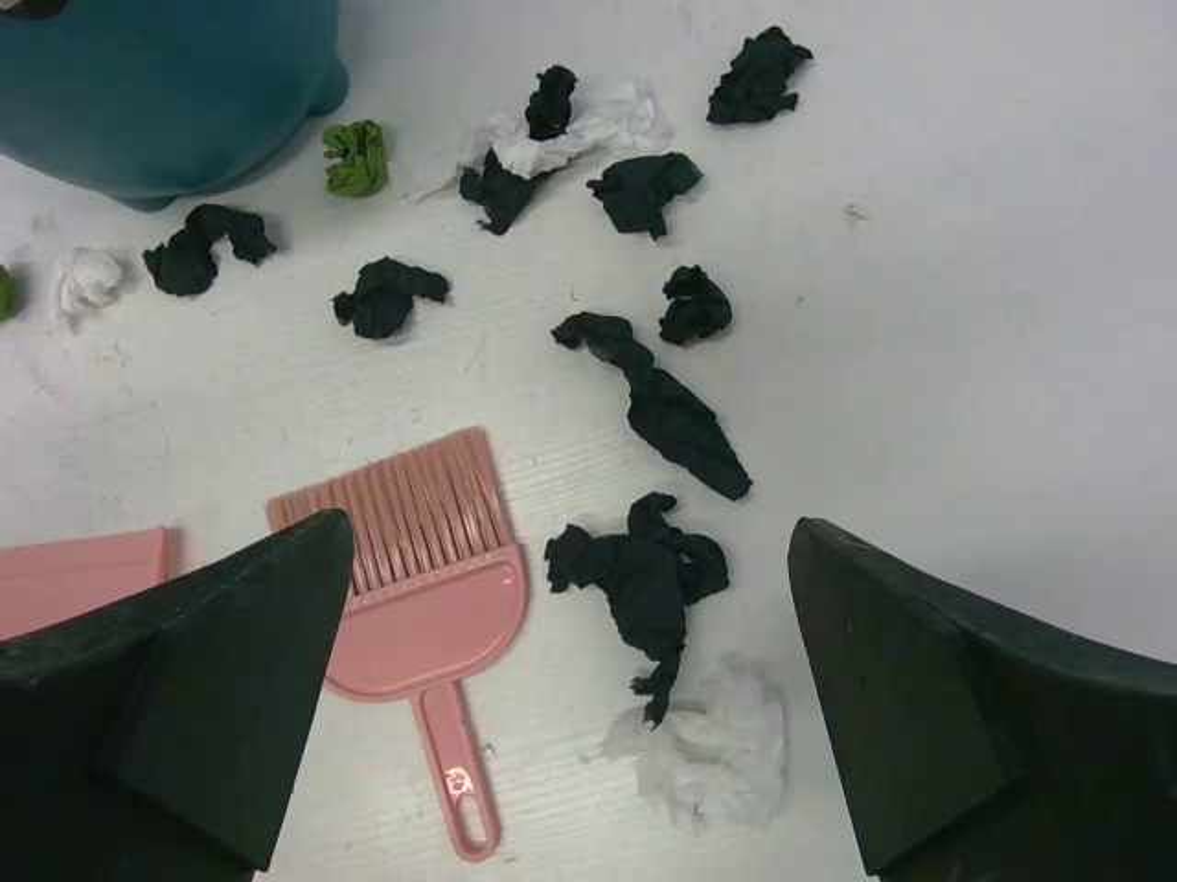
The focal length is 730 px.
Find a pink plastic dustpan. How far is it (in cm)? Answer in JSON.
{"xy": [56, 579], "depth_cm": 37.8}
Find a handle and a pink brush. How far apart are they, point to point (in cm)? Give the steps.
Handle: at (438, 708), depth ≈ 34.3 cm
Pink brush: at (438, 583), depth ≈ 34.9 cm
Gap in the image plane ≈ 5.8 cm
Depth gap = 34.9 - 34.3 = 0.6 cm
Distance = √(gap in the image plane² + depth gap²) = √(5.8² + 0.6²) = 5.8 cm
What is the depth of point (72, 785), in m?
0.07
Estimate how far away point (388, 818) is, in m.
0.34
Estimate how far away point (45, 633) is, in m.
0.08
